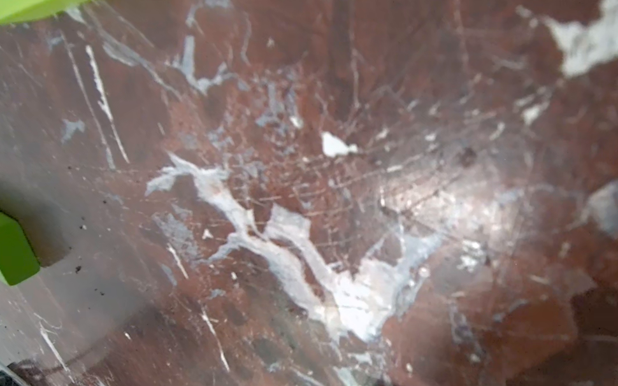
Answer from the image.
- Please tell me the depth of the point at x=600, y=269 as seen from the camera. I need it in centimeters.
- 6.1 centimeters
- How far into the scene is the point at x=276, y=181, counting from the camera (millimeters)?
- 103 millimeters
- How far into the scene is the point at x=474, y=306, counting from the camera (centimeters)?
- 8.1 centimeters
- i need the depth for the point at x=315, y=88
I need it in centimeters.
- 8.4 centimeters
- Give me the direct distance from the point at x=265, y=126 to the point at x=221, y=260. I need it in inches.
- 2.1 inches
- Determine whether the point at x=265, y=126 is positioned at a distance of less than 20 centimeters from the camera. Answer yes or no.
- yes
